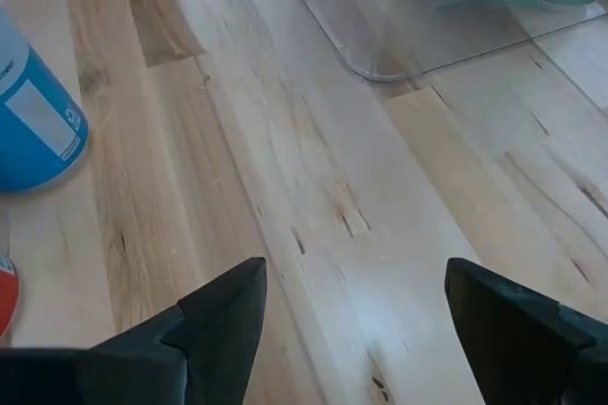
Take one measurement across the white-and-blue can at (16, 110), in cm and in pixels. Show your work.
Physical size ≈ 8.0 cm
Edge pixels: (16, 28), (16, 192)
Size in the image = 192 − 28 = 164 px
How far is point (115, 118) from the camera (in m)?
0.230
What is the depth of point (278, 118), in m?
0.232
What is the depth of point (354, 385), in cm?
16.3
